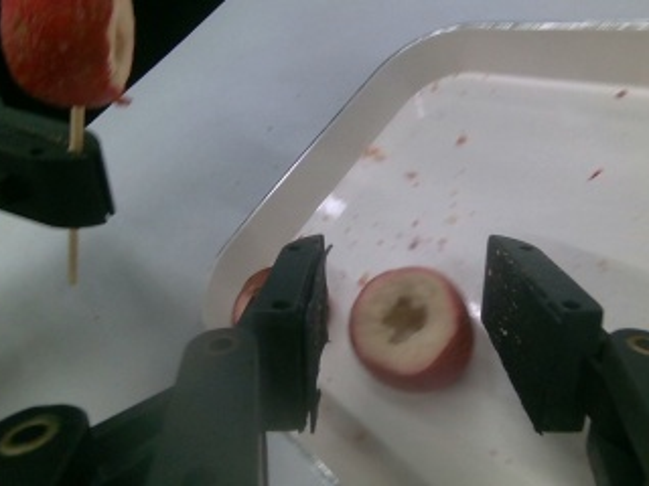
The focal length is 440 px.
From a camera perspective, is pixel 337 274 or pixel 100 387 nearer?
pixel 337 274

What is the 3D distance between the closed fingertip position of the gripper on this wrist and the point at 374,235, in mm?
42

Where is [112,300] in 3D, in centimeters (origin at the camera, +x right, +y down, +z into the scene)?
(-10.3, 2.8, 22.7)

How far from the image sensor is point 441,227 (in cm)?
13.8

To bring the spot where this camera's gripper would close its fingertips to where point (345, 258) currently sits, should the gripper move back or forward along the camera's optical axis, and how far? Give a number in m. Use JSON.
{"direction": "forward", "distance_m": 0.042}

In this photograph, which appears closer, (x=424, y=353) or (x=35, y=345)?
(x=424, y=353)

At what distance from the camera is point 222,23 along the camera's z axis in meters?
0.40

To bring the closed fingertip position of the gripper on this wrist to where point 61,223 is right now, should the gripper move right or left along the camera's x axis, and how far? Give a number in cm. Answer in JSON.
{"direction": "left", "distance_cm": 8.9}

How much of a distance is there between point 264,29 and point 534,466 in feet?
1.09

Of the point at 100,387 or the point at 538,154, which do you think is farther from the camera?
the point at 100,387

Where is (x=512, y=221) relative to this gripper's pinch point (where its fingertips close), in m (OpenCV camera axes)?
(0.036, -0.013, 0.014)

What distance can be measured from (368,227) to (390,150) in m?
0.04

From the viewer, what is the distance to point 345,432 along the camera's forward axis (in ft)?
0.39

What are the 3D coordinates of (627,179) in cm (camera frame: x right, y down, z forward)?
(8.3, -1.8, 11.3)

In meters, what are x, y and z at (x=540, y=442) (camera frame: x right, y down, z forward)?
(0.047, 0.044, 0.092)

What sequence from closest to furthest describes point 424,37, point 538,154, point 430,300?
point 430,300 → point 538,154 → point 424,37

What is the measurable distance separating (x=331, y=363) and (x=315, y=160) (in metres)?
0.08

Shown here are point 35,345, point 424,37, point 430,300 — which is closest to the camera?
point 430,300

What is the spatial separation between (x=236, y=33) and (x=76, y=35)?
29.8 centimetres

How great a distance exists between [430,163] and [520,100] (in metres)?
0.04

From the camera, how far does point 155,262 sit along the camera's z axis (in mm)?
226

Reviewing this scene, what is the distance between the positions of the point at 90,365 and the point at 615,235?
0.21 m

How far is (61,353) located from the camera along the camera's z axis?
0.23 meters

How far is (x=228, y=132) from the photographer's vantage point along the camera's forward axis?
10.40 inches

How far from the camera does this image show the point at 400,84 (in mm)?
183

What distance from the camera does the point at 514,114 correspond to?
14.8cm

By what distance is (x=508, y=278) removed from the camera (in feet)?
0.27
